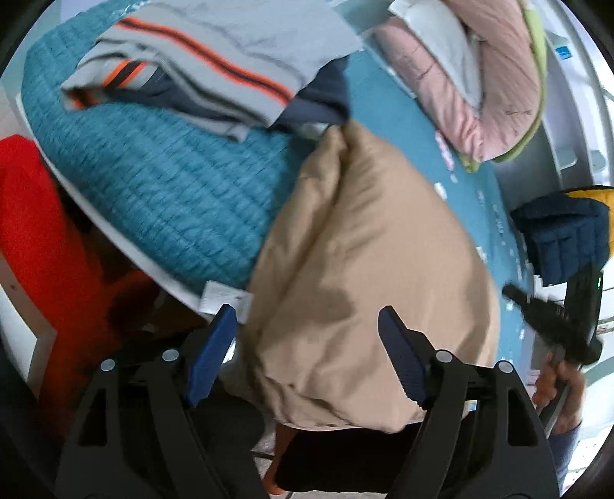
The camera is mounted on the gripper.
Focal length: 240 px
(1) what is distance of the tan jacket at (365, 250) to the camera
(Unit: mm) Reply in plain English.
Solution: The tan jacket at (365, 250) sits about 161 mm away.
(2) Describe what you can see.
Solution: Your two blue-tipped gripper fingers are in front of a tan garment lying on a blue quilted surface, with folded grey striped clothing, pink bedding and a hand holding a dark object around it.
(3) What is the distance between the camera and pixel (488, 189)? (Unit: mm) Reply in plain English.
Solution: That's 722 mm.
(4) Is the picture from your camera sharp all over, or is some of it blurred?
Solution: The middle is fairly sharp, but the dark object and hand at the right edge look blurred.
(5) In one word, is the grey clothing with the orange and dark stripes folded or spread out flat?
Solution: Folded
